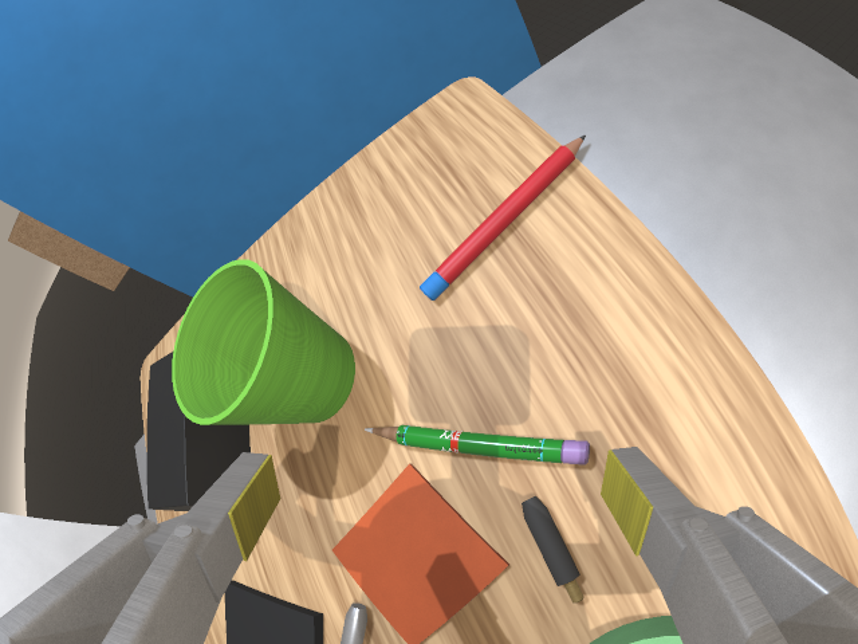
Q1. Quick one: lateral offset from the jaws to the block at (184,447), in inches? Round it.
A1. About 6 inches left, I think.

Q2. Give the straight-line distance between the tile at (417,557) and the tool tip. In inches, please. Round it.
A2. About 4 inches.

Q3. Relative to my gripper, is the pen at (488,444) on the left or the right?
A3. Right, as far as I can tell.

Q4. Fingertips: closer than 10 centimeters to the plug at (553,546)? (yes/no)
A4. yes

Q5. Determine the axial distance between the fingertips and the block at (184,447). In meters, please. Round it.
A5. Something like 0.08 meters.

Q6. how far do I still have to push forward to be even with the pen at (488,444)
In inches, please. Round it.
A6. 2 inches ahead.

